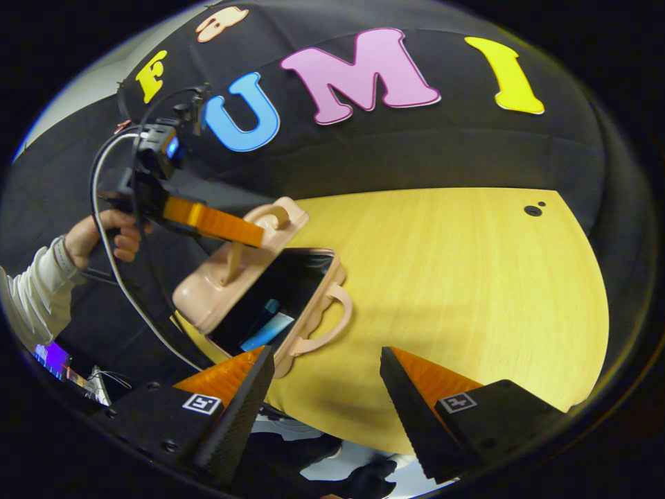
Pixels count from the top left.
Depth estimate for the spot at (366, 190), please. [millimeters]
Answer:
755 mm.
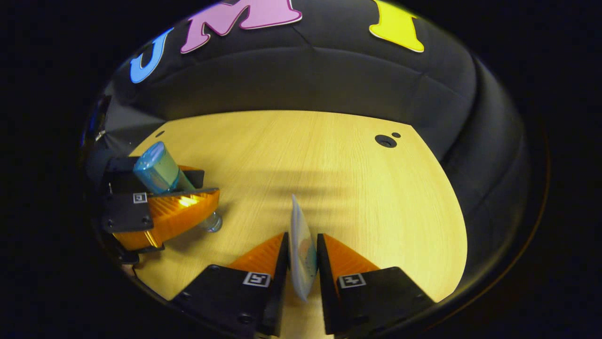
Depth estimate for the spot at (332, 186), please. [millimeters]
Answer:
222 mm.
